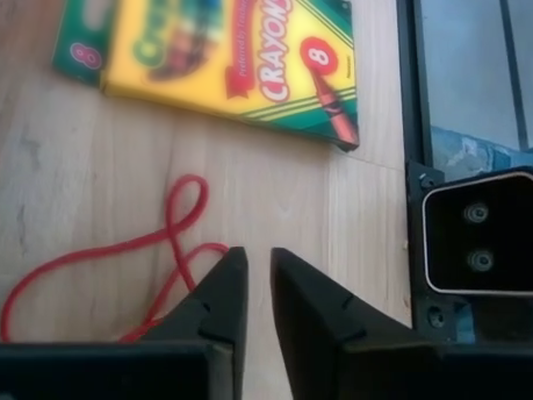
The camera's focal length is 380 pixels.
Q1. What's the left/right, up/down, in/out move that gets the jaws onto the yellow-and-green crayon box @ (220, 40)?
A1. 0.4 inches to the left, then 2.4 inches up, then 2.0 inches forward.

